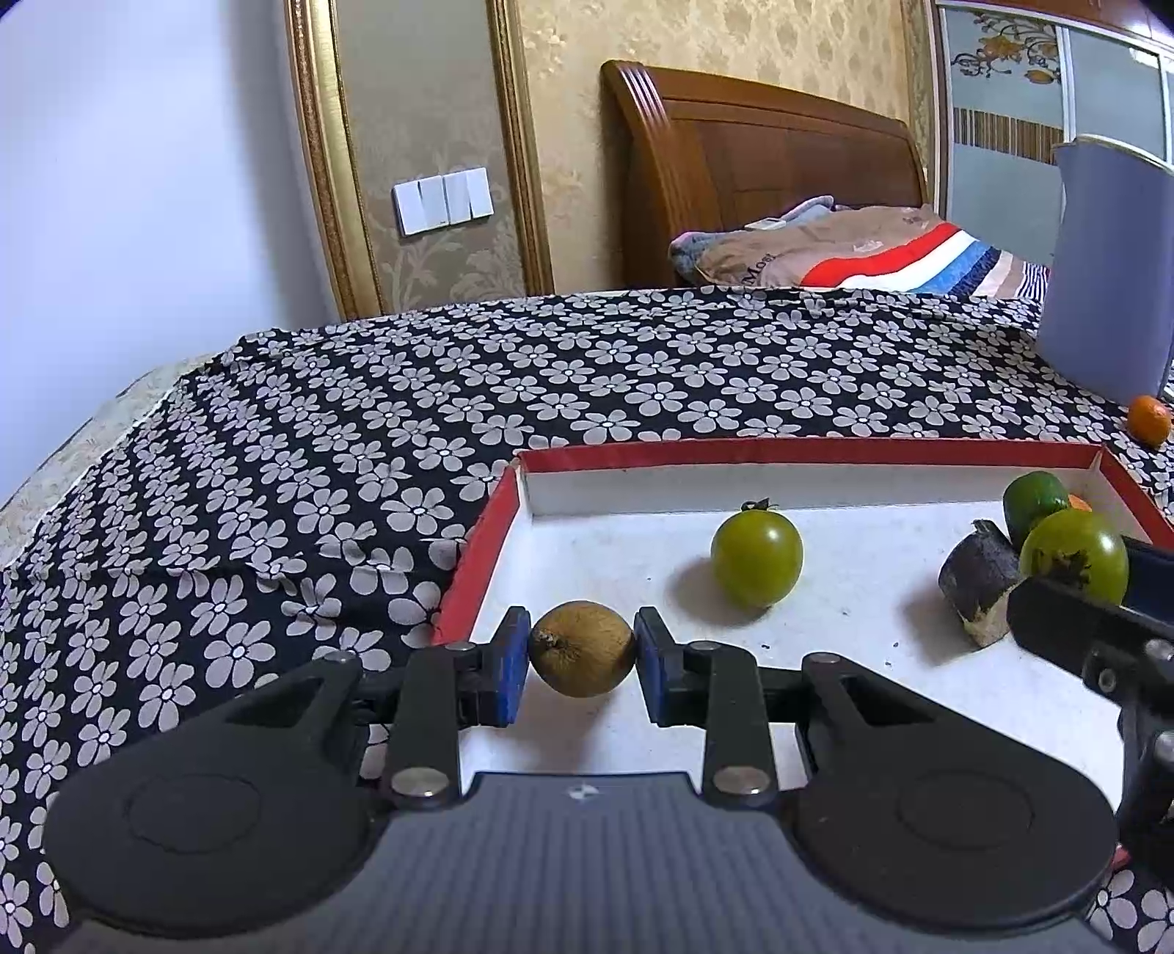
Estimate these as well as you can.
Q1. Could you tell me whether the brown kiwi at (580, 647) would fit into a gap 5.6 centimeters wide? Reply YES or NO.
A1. YES.

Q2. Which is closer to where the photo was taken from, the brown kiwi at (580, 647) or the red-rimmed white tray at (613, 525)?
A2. The brown kiwi.

